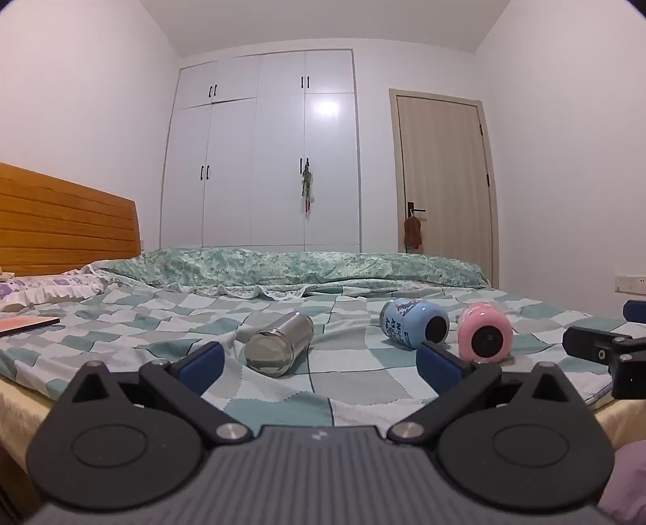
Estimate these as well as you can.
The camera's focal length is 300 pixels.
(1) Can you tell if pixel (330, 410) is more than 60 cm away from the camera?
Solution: No.
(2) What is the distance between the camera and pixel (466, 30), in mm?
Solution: Around 1961 mm.
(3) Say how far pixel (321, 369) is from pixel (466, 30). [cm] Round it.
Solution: Around 321 cm.
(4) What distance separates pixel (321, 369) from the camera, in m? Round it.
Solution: Around 0.38 m.
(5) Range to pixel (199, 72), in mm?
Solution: Around 2351 mm.
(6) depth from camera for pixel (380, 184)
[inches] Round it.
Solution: Around 91 in.
